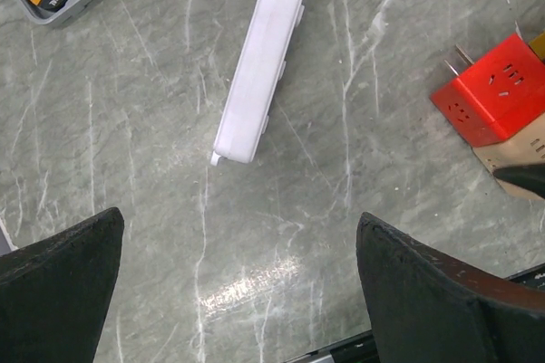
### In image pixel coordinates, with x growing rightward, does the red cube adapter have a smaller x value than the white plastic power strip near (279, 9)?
no

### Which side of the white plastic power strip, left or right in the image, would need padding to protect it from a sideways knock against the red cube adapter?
right

